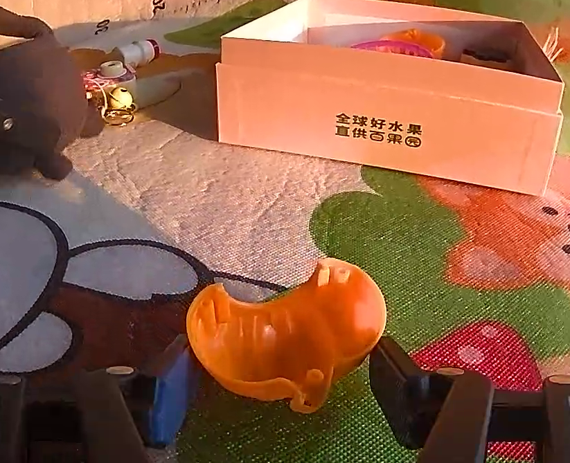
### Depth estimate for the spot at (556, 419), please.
7.2cm

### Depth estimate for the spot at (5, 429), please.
6.7cm

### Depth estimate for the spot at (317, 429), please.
15.2cm

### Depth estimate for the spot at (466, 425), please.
7.4cm

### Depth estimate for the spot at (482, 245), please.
23.8cm

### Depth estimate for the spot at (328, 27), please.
44.2cm

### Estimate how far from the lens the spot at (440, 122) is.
27.0cm

